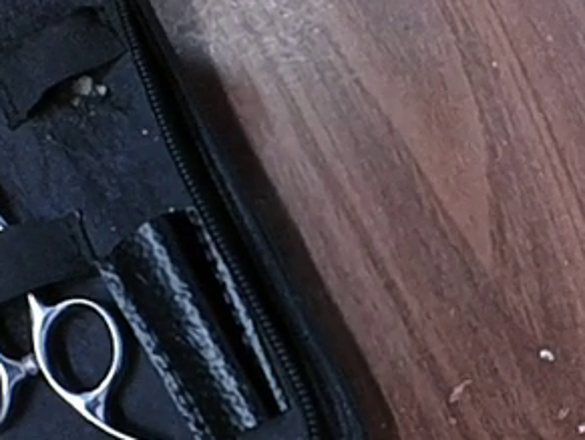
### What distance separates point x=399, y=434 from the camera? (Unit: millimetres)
Around 163 mm

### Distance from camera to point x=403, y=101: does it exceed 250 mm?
No

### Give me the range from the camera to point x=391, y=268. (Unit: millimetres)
Around 172 mm

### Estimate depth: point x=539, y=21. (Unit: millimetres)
Around 185 mm

